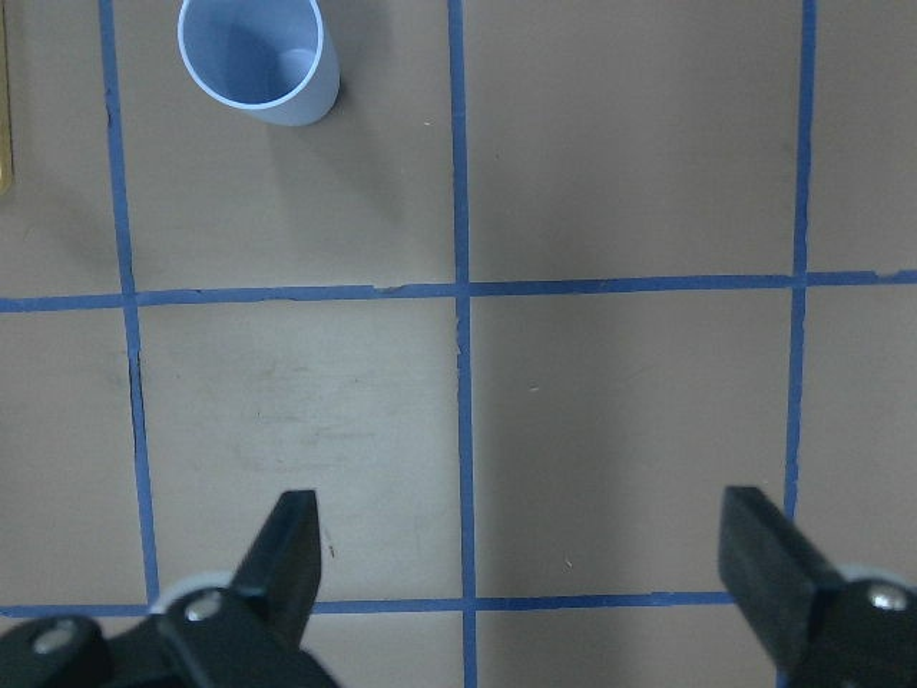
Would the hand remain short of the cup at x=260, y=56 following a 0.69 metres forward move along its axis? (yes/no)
No
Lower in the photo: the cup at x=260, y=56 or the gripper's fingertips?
The gripper's fingertips
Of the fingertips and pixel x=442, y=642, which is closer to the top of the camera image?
The fingertips
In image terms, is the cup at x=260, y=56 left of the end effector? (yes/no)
Yes
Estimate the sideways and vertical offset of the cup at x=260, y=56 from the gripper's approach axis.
0.159 metres left, 0.165 metres up
